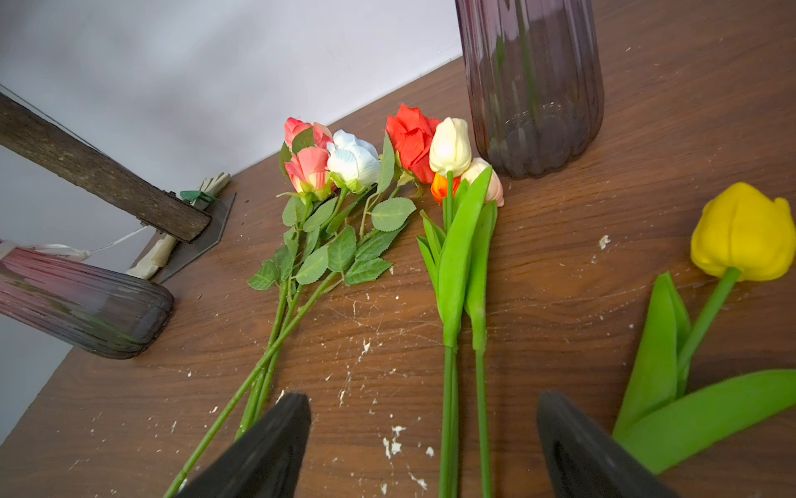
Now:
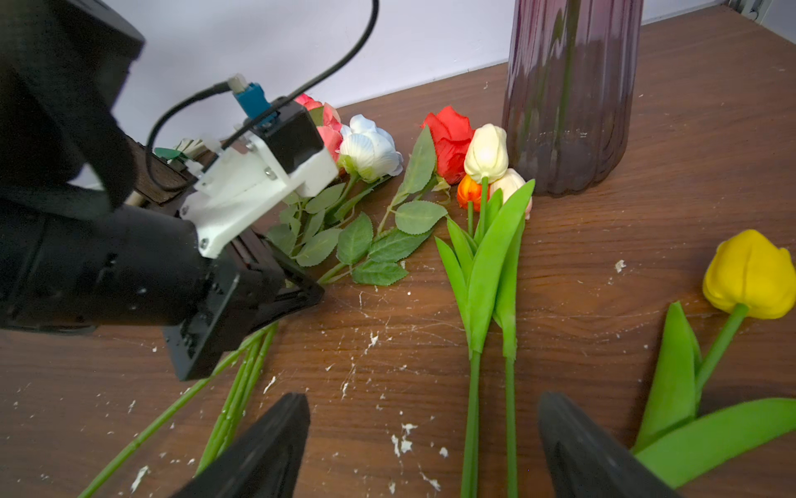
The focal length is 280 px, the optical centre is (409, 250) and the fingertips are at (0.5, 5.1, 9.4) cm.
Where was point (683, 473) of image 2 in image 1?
[664, 459]
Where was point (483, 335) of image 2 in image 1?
[455, 330]
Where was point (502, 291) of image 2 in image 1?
[471, 284]
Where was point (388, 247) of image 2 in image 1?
[371, 246]
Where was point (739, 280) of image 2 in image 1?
[725, 241]
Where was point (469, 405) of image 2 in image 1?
[445, 401]
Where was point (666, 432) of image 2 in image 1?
[643, 416]
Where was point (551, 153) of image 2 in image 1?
[518, 134]
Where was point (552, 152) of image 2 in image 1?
[519, 132]
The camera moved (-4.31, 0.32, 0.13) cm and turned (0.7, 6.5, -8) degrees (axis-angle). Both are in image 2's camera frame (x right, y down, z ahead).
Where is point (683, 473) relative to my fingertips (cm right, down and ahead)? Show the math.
Match in image 1: (664, 459)
Lens distortion: small
Corrected for the turn = (664, 459) rotated by (-0.7, -6.5, 8) degrees = (585, 476)
Parallax in x = 585 - 683 = -98 px
Pixels from centre = 585 - 409 = 176 px
Depth = (focal length * move right - pixels from centre * move ahead) / parallax = (280 * (-4.31) - 176 * 0.13) / (-98) = (-1206.8 - 22.88) / (-98) = -1229.68 / (-98) = 12.5 cm
Right of the camera: about 12.3 cm
Down from the camera: about 9.3 cm
From the fingertips = (right, down, depth) - fingertips = (12.3, 9.3, 12.5) - (0.5, 5.1, 9.4) = (11.8, 4.2, 3.1) cm
Between the fingers? no
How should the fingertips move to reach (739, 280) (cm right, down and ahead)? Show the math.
Match in image 1: (725, 241)
Lens distortion: small
Corrected for the turn = (725, 241) rotated by (-0.7, -6.5, 8) degrees = (659, 282)
Parallax in x = 659 - 739 = -80 px
Pixels from centre = 659 - 409 = 250 px
Depth = (focal length * move right - pixels from centre * move ahead) / parallax = (280 * (-4.31) - 250 * 0.13) / (-80) = (-1206.8 - 32.5) / (-80) = -1239.3 / (-80) = 15.5 cm
Right of the camera = (x - centre x) * depth / focal length = (739 - 409) * 15.5 / 280 = 18.3 cm
Down from the camera = (y - centre y) * depth / focal length = (280 - 250) * 15.5 / 280 = 1.7 cm
From the fingertips = (right, down, depth) - fingertips = (18.3, 1.7, 15.5) - (0.5, 5.1, 9.4) = (17.8, -3.4, 6.1) cm
Between the fingers? no
